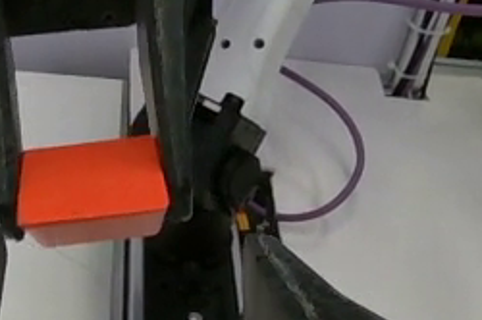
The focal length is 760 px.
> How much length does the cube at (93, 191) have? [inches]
It comes to about 1.2 inches.
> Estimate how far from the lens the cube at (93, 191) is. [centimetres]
15.3 centimetres.
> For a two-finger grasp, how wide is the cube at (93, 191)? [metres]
0.021 metres or so.
